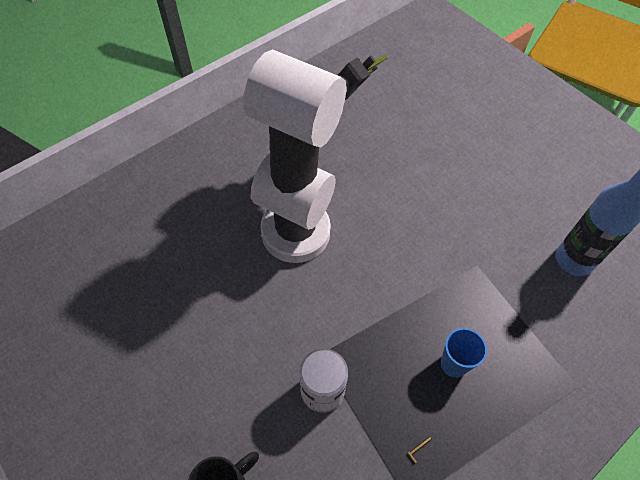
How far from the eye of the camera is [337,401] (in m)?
0.86

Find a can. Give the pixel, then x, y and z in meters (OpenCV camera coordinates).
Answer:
(323, 380), at (0.005, 0.211, 0.813)

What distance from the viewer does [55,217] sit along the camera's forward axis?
1087 millimetres

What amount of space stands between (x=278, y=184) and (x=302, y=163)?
0.07 metres

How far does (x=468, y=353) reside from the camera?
3.029 ft

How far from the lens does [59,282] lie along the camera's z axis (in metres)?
1.01

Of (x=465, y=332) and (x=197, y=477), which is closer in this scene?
(x=197, y=477)

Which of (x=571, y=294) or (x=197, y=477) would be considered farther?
(x=571, y=294)

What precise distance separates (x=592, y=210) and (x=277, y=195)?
0.53 meters

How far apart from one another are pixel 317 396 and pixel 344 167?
526mm

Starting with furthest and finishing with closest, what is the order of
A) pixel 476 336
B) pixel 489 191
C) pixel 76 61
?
pixel 76 61 > pixel 489 191 > pixel 476 336

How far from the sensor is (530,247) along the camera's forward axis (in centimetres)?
106.4

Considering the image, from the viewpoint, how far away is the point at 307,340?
96.2cm

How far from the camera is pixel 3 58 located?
2624 millimetres

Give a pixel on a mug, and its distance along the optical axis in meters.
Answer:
(223, 469), 0.849 meters

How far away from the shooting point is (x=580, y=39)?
6.728ft

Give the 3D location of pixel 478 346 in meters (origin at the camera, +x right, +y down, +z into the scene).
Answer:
(0.259, 0.174, 0.887)

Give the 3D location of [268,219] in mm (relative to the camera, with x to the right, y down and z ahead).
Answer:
(-100, -40, 1049)

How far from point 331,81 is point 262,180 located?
0.783 ft
